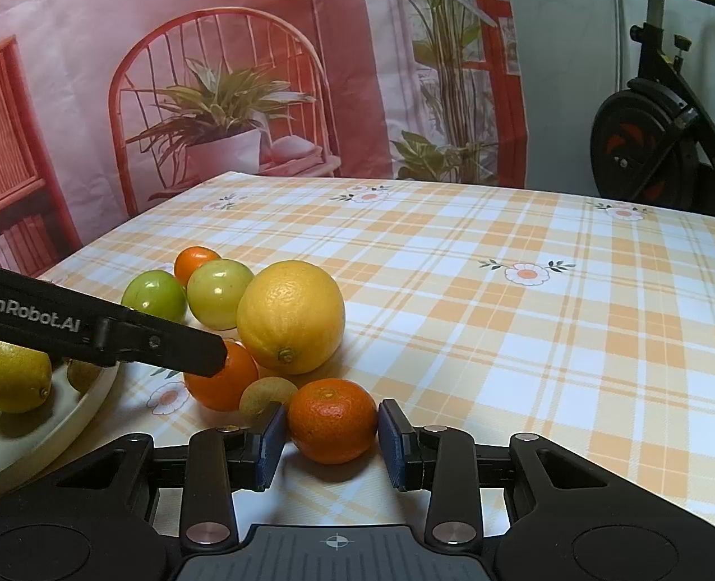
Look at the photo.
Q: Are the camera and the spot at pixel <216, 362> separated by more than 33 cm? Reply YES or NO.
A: NO
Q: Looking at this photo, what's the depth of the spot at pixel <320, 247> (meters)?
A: Maybe 0.348 m.
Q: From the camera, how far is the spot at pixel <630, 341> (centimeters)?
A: It's roughly 19.1 cm from the lens.
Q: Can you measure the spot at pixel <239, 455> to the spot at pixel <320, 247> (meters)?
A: It's about 0.267 m.
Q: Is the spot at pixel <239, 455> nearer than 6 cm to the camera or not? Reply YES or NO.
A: NO
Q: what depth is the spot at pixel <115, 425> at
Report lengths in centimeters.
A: About 19.5 cm from the camera.
